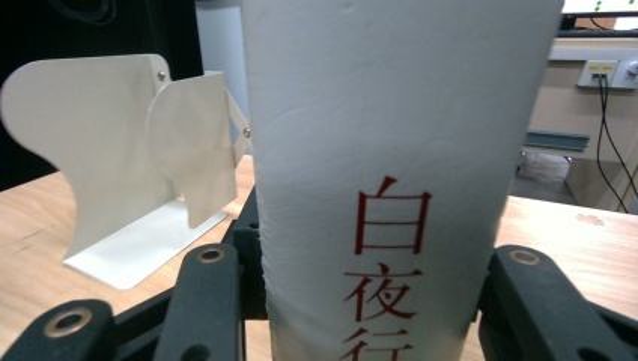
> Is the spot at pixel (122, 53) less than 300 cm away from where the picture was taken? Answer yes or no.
Yes
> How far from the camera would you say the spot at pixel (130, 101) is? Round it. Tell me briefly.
33 cm or so.
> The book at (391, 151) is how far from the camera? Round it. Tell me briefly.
Around 5 cm.
